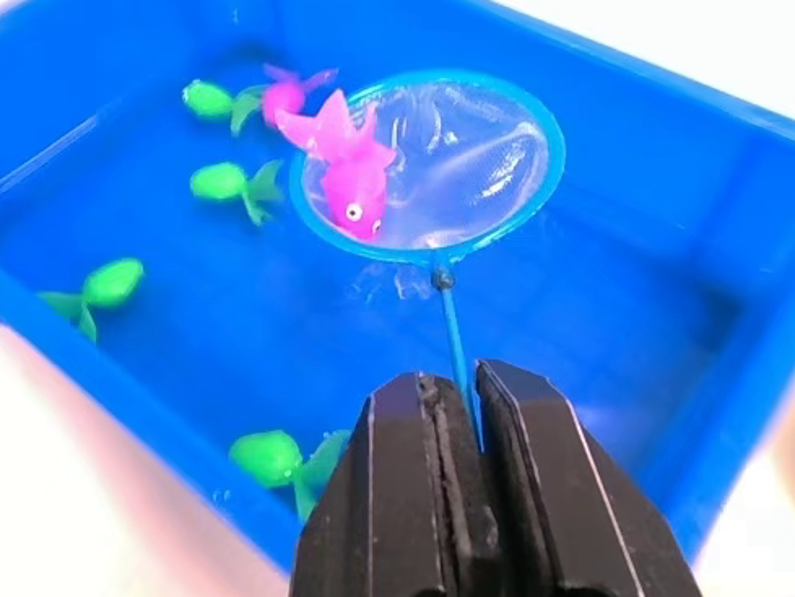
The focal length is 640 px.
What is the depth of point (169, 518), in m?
0.227
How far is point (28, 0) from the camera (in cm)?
25.0
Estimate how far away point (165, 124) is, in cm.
30.7
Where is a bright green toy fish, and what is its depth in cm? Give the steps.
Position in the image: (225, 181)
Edge pixels: (199, 196), (280, 192)
Apparent size = sqrt((280 - 199)^2 + (196 - 192)^2) = 81 px
Physical size: about 3.5 cm
Depth = focal length * physical size / apparent size = 640 * 3.5 / 81 = 27.7 cm
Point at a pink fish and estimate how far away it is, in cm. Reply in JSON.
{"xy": [330, 137], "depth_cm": 18.3}
